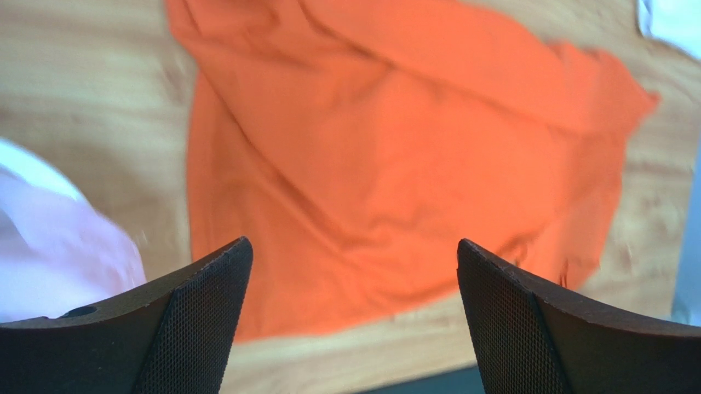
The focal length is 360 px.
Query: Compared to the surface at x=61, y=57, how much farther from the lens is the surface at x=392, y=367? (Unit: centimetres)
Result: Approximately 14.8 cm.
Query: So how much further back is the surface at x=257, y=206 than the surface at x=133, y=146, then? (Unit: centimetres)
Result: Just about 4.3 cm.
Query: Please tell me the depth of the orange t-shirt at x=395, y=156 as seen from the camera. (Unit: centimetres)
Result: Maybe 34.7 cm.
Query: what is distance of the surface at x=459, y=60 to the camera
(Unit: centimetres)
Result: About 36.5 cm.
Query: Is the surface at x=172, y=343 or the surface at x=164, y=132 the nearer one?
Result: The surface at x=172, y=343 is nearer the lens.
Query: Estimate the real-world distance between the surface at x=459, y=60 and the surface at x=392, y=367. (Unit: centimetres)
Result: I get 33.1 cm.
